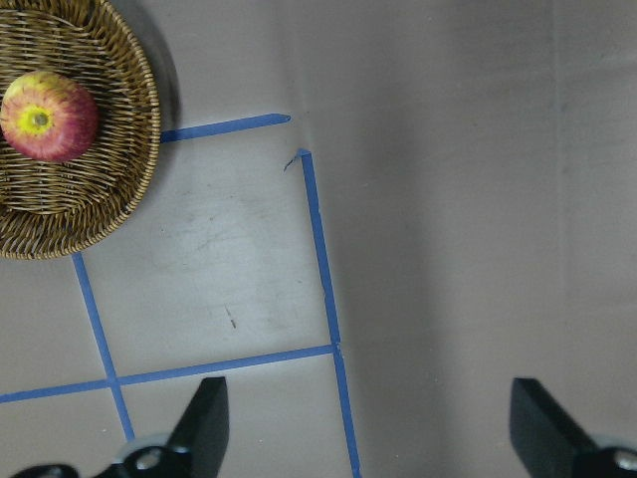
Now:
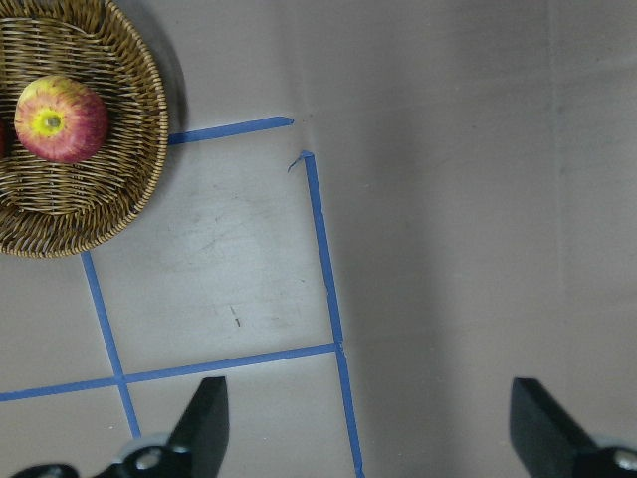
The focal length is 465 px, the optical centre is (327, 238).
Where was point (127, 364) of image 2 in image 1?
[121, 366]
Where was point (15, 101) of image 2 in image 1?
[1, 97]
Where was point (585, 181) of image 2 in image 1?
[588, 181]
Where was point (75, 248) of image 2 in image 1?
[65, 249]
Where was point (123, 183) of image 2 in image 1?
[115, 182]
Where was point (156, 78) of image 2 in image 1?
[148, 74]
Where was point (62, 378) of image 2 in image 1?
[53, 381]
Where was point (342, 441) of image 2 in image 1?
[339, 443]
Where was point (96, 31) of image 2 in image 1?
[84, 24]
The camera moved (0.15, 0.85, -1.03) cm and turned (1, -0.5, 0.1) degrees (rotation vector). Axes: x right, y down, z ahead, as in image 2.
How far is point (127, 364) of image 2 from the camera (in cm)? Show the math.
Same point in image 1: (121, 366)
Lens distortion: small
Corrected for the turn = (121, 366) rotated by (-1, 0.5, -0.1) degrees = (125, 375)
Parallax in y = 375 − 364 = 11 px
Pixels from centre = 375 − 238 = 137 px
Depth = (focal length × move down − pixels from centre × move ahead) / parallax = (465 × 0.85 − 137 × (-1.03)) / 11 = (395.25 − (-141.11)) / 11 = 536.36 / 11 = 48.8 cm
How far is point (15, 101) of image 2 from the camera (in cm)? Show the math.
Same point in image 1: (1, 97)
Lens distortion: small
Corrected for the turn = (1, 97) rotated by (-1, 0.5, -0.1) degrees = (8, 107)
Parallax in x = 8 − 15 = -7 px, too small to triangulate
Estimated depth ≈ 42.6 cm
